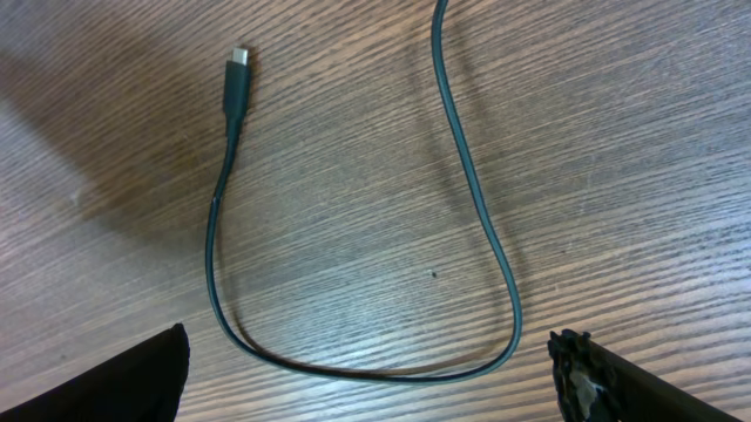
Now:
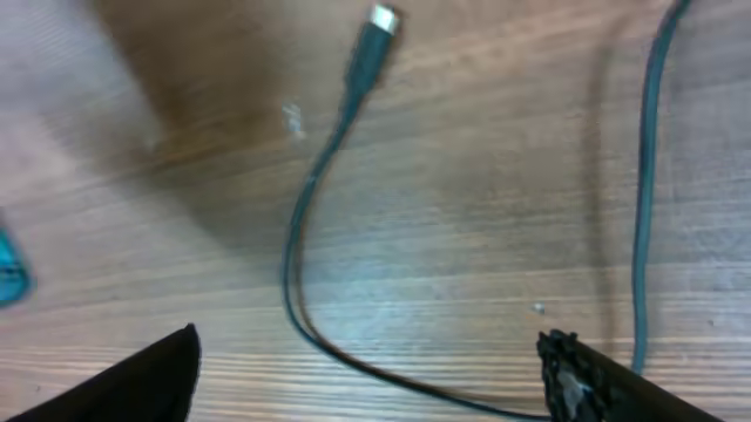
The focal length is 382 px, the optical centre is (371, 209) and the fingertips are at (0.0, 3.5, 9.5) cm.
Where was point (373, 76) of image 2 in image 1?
[245, 104]
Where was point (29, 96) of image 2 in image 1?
out of view
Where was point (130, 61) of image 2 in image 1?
[45, 128]
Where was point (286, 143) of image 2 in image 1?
[193, 173]
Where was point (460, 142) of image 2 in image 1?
[327, 142]
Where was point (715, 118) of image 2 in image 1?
[504, 85]
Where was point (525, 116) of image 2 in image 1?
[369, 111]
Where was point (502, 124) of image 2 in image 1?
[355, 121]
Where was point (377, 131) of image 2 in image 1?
[260, 148]
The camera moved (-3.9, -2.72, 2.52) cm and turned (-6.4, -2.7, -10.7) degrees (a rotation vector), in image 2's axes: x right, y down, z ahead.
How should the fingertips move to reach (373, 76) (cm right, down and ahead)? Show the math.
Match in image 1: (245, 104)
Lens distortion: small
Corrected for the turn = (245, 104) rotated by (6.4, 2.7, 10.7) degrees = (286, 38)
Disparity in x = 286 − 373 = -87 px
Pixels from centre = 286 − 371 = -85 px
Depth = (focal length × move right − pixels from centre × move ahead) / disparity = (382 × (-3.9) − (-85) × 2.52) / (-87) = (-1489.8 − (-214.2)) / (-87) = -1275.6 / (-87) = 14.7 cm
Right of the camera = (x − centre x) × depth / focal length = (373 − 371) × 14.7 / 382 = 0.1 cm
Down from the camera = (y − centre y) × depth / focal length = (76 − 209) × 14.7 / 382 = -5.1 cm
Offset = (right, down, depth) − fingertips = (0.1, -5.1, 14.7) − (0.0, 3.5, 9.5) = (0.1, -8.6, 5.2) cm
Would the fingertips close on that exact spot? no
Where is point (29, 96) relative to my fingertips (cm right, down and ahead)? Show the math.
Match in image 1: out of view, so can't triangulate
Estimated depth ≈ 20.7 cm
Right of the camera ≈ -18.8 cm
Down from the camera ≈ -6.2 cm
Offset = (right, down, depth) − fingertips = (-18.8, -6.2, 20.7) − (0.0, 3.5, 9.5) = (-18.8, -9.7, 11.2) cm
Would the fingertips close on that exact spot? no
